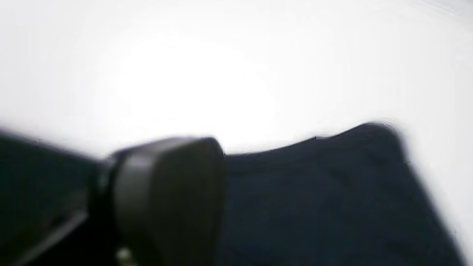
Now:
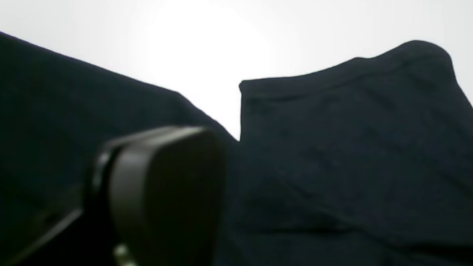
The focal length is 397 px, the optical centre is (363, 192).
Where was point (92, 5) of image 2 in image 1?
[68, 82]
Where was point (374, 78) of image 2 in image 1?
[332, 155]
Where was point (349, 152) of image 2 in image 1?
[307, 223]
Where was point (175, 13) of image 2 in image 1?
[148, 91]
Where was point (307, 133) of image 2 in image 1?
[269, 205]
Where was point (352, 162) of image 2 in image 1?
[310, 234]
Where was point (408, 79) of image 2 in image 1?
[365, 155]
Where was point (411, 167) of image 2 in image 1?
[366, 238]
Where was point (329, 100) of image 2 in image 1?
[291, 174]
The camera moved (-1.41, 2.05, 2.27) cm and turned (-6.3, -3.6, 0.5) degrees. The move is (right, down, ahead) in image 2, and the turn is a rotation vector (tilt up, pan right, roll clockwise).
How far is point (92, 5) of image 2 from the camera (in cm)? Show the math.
In image 1: (68, 82)
Lens distortion: small
With the camera's turn undone = (68, 82) rotated by (6.3, 3.6, -0.5) degrees = (94, 42)
Disparity in y = 42 - 5 = 37 px
Pixels from centre = 42 - 192 = -150 px
Depth = (focal length * move down - pixels from centre * move ahead) / disparity = (397 * 2.05 - (-150) * 2.27) / 37 = (813.85 - (-340.5)) / 37 = 1154.35 / 37 = 31.2 cm
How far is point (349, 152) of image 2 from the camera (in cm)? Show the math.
In image 1: (307, 223)
Lens distortion: small
With the camera's turn undone = (307, 223) rotated by (6.3, 3.6, -0.5) degrees = (332, 180)
Disparity in y = 180 - 152 = 28 px
Pixels from centre = 180 - 192 = -12 px
Depth = (focal length * move down - pixels from centre * move ahead) / disparity = (397 * 2.05 - (-12) * 2.27) / 28 = (813.85 - (-27.24)) / 28 = 841.09 / 28 = 30.0 cm
